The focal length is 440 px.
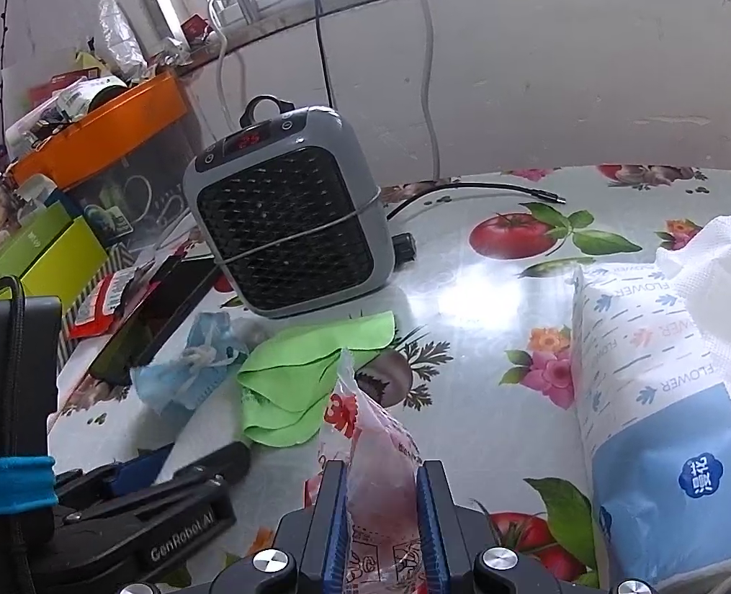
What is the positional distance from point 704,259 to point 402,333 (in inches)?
6.97

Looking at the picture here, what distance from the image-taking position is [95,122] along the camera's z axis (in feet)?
1.469

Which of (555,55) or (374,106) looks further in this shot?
(374,106)

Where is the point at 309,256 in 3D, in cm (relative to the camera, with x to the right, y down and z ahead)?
(-3.5, -2.6, 27.9)

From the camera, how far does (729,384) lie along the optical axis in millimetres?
107

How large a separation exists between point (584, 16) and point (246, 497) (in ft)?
1.811

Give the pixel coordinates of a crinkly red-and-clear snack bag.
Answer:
(374,457)

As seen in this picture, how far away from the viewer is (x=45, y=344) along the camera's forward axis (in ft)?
0.361

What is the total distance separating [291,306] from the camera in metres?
0.299

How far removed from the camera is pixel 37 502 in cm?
9.1

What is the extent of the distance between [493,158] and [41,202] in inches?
24.33

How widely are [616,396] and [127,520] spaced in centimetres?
17.0

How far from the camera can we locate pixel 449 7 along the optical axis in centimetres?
43.0

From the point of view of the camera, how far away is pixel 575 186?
0.351m

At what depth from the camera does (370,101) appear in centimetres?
53.9

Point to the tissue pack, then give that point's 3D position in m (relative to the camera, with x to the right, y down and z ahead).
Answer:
(691, 399), at (0.096, 0.026, 0.101)

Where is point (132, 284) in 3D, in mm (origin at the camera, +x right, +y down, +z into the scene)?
(-249, -21, 431)

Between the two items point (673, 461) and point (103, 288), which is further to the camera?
point (103, 288)

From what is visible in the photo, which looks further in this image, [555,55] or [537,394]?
[555,55]
